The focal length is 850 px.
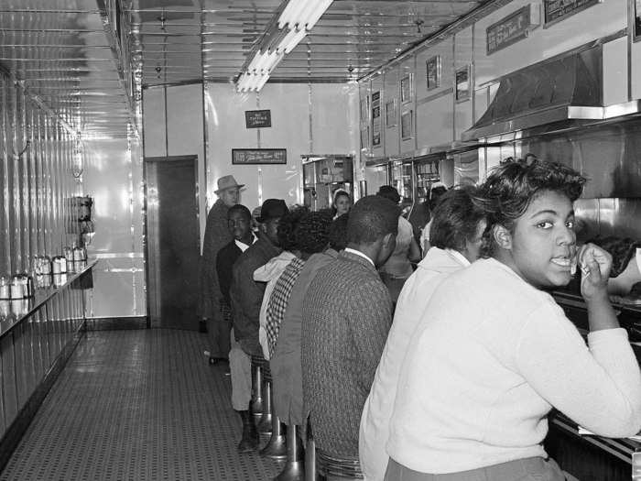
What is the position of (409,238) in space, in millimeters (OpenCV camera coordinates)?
(748, -15, 7148)

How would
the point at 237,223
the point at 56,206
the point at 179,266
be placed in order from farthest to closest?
the point at 179,266, the point at 56,206, the point at 237,223

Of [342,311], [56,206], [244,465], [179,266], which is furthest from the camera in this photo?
[179,266]

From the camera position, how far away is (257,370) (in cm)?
621

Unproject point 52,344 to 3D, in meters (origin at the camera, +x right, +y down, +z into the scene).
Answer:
(-2.67, 1.04, 8.51)

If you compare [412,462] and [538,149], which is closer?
[412,462]

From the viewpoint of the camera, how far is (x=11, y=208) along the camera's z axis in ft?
23.9

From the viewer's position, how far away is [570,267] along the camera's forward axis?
177cm

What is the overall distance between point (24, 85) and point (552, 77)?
4.55 metres

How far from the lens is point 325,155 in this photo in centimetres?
1224

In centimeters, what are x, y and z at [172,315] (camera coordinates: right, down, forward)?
(-215, 109, 1241)

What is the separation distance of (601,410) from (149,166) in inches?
443

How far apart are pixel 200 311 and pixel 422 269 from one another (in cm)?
625

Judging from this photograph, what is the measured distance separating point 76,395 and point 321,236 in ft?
15.4

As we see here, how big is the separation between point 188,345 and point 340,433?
7.92 meters

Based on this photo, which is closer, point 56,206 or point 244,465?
point 244,465

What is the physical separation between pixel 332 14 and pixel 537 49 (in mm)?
2085

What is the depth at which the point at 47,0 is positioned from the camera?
4.41 metres

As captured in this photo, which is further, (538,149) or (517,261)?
(538,149)

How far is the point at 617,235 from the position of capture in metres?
5.97

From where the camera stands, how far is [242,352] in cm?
586

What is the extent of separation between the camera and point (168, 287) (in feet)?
40.8

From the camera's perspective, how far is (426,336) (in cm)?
176
